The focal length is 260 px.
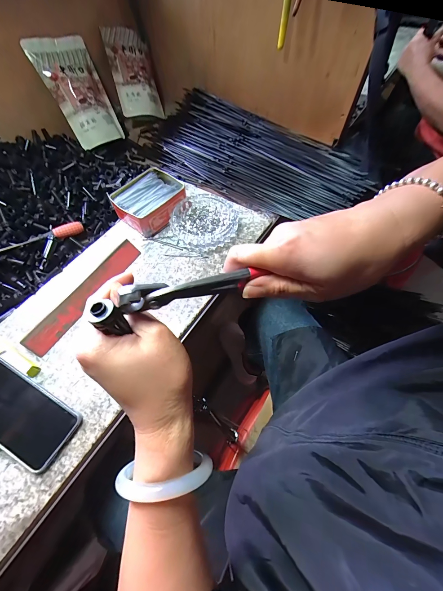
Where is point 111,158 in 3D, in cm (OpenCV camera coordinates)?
(-26.7, -32.9, 62.0)

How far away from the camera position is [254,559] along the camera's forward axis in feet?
0.699

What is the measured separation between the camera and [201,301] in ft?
1.397

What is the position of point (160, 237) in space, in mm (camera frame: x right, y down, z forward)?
(-120, -110, 499)

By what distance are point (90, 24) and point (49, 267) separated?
0.647 meters

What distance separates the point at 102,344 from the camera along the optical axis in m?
0.163

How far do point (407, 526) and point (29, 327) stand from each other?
505 millimetres

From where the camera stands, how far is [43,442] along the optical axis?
314 mm

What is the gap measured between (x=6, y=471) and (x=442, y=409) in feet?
1.535

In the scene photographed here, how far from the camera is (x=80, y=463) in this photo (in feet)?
1.019

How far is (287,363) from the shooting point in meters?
0.518

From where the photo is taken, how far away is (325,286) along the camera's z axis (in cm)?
18.2

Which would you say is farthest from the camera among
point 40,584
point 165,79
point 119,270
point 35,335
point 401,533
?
point 165,79

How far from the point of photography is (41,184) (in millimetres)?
541

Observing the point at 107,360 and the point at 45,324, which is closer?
the point at 107,360

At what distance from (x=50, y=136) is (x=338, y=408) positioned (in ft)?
2.770

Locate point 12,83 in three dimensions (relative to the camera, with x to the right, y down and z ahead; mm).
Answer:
(-476, -481, 582)

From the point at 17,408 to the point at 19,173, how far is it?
0.488 meters

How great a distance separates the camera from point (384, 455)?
191 millimetres

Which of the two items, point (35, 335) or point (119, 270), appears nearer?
point (35, 335)

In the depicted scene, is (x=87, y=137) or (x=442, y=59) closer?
(x=87, y=137)

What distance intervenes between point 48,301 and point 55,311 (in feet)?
0.238

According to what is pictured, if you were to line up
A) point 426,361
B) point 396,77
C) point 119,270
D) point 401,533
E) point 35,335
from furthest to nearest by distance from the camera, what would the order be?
1. point 396,77
2. point 119,270
3. point 35,335
4. point 426,361
5. point 401,533
